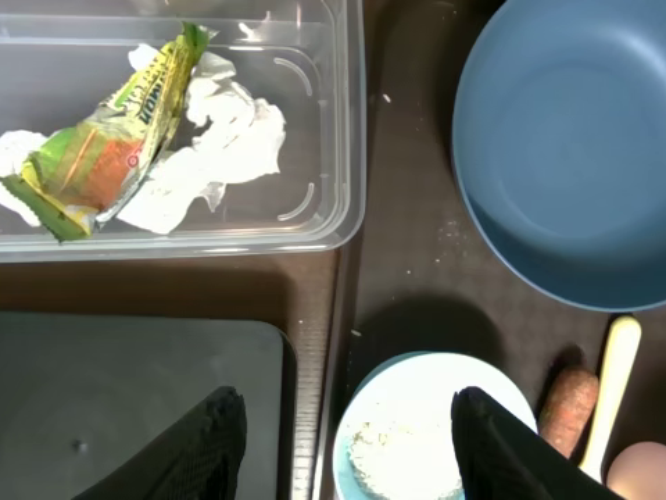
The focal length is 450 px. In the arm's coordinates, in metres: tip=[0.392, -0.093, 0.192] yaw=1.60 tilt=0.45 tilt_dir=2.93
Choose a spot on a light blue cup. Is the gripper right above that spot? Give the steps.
Light blue cup: pixel (415, 370)
Spot straight below the gripper: (309, 296)
Offset right in the image: about 0.062 m
Offset up in the image: about -0.039 m
Image right, in the arm's axes = (cos(yaw), sin(yaw)) = (cos(1.60), sin(1.60)) = (-0.029, 1.000)
Image up, in the arm's axes = (-sin(yaw), cos(yaw)) = (-1.000, -0.029)
Move = offset right * image right + offset up * image up = 0.062 * (-0.029, 1.000) + (-0.039) * (-1.000, -0.029) = (0.037, 0.063) m
New position = tip + move = (0.392, -0.093) + (0.037, 0.063) = (0.429, -0.030) m
Distance to move = sqrt(0.037^2 + 0.063^2) = 0.073 m
Lined up (within 0.02 m)? 0.073 >= 0.02, so no
